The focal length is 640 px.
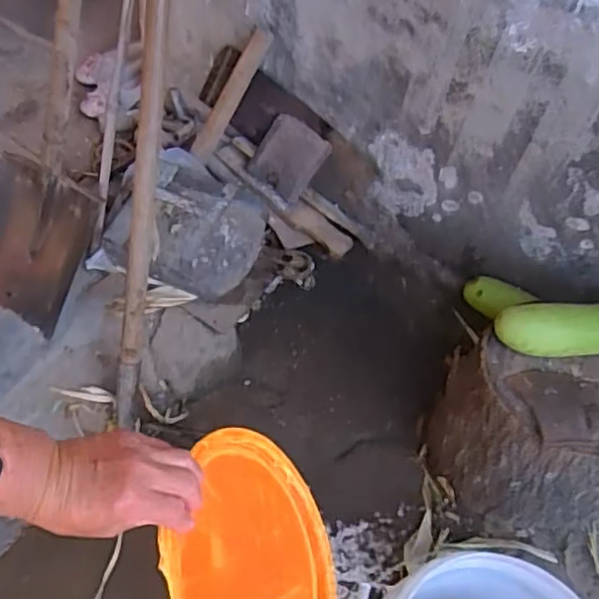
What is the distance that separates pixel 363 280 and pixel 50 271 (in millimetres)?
622

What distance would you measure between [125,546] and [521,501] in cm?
61.7

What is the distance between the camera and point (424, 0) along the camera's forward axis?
3.049 feet

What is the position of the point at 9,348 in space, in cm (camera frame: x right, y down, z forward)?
(-49.2, 8.2, 107.2)

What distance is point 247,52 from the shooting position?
3.702ft

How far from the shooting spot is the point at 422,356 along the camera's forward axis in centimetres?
131.2

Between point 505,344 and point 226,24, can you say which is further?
point 226,24

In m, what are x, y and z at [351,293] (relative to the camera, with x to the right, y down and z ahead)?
(0.108, -0.017, 1.355)

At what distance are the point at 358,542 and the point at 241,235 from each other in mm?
599

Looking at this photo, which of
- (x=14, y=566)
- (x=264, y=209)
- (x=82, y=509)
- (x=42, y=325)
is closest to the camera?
(x=82, y=509)

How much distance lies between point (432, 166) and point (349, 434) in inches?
20.04

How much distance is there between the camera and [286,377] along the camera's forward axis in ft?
4.280

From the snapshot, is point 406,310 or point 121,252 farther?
point 406,310

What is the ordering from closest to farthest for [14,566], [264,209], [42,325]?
1. [14,566]
2. [42,325]
3. [264,209]

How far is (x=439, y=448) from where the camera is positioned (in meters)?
1.132

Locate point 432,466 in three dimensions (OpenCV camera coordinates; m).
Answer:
(0.227, 0.284, 1.156)

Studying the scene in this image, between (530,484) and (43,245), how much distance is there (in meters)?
0.877

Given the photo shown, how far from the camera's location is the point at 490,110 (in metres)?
0.997

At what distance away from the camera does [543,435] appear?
0.924m

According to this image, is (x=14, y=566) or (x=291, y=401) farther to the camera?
(x=291, y=401)

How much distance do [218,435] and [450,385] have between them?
552 mm

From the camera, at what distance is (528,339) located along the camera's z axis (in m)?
0.960

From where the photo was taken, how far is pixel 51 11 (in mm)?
1624
